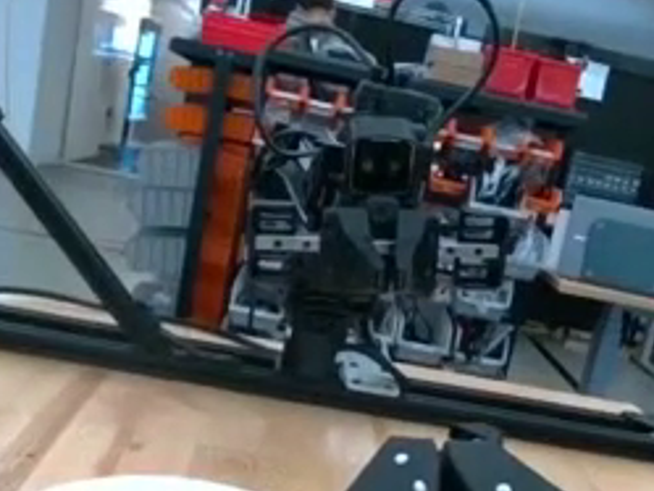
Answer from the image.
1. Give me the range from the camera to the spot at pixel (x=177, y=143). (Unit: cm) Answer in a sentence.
The distance from the camera to the spot at pixel (x=177, y=143) is 266.1 centimeters.
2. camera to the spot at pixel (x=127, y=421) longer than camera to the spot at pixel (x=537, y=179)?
no
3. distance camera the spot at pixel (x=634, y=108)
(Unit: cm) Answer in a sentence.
In this image, the depth of the spot at pixel (x=634, y=108) is roughly 401.5 centimeters.
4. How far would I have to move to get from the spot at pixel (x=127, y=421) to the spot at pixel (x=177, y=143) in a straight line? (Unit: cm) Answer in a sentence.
The Euclidean distance from the spot at pixel (x=127, y=421) to the spot at pixel (x=177, y=143) measures 208.3 centimeters.
